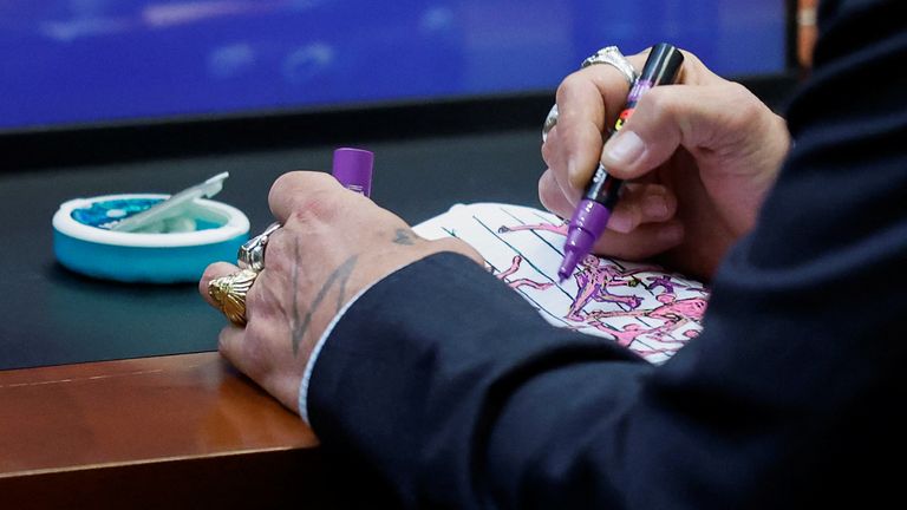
(1) Distance from camera to pixel (173,115) minus distance to the gold ring seen at (233,294): what is it? (in centimetres)
Solution: About 41.5 cm.
(2) For this image, determine the depth of pixel (261,103). (in centimetres)
Solution: The depth is 132.7 cm.
(3) Work out how far the purple marker pen seen at (602,180) is from the camera's viewpoint. (in centimetres)
Solution: The camera is 94.0 cm from the purple marker pen seen at (602,180).
(4) what is distance of pixel (837,438) to the camera
(in centimetres)
Solution: Pixel (837,438) sits about 65.8 cm away.
(5) Estimate, in the real 3D scene, the distance from pixel (554,293) to the gold ring seen at (233,294). (in centimetres)
Solution: It comes to 16.1 cm.
(6) quick q: pixel (554,293) under 70 cm from the cam? Yes or no?
Solution: No
